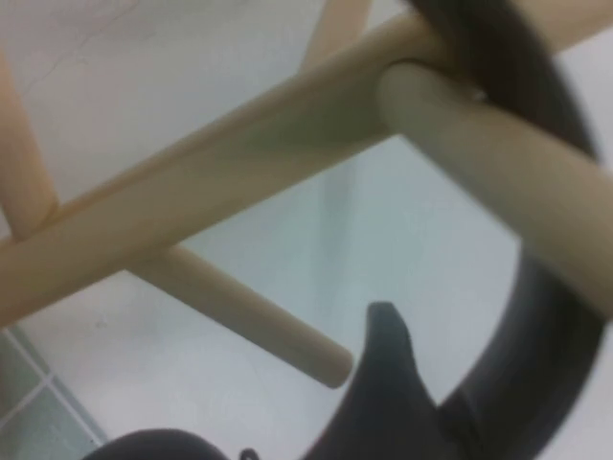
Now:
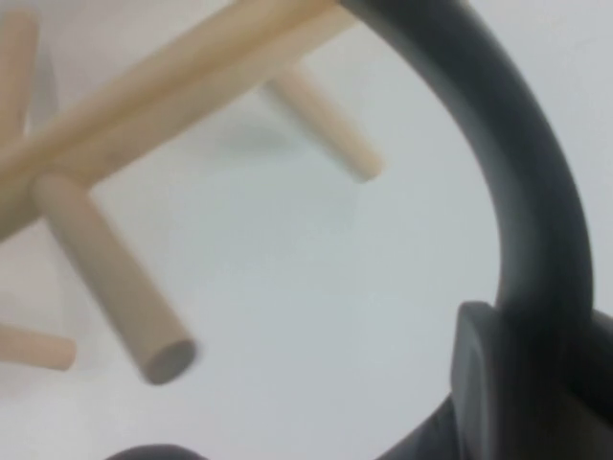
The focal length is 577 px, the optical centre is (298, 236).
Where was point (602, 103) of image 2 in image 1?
out of view
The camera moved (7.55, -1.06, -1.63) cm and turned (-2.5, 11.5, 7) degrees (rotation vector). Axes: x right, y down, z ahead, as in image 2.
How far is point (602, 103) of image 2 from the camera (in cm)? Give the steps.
In image 1: out of view, so can't triangulate
Depth by eye ≈ 30.3 cm
